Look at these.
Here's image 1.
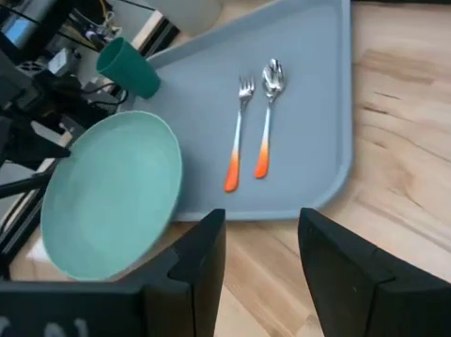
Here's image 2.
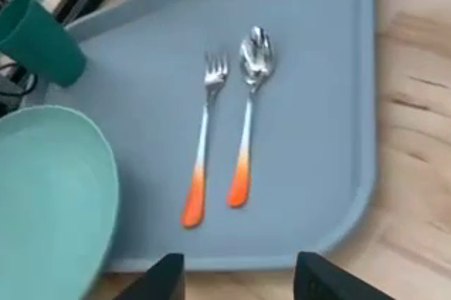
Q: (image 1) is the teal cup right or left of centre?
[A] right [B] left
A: [B]
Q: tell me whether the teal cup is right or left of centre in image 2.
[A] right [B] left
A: [B]
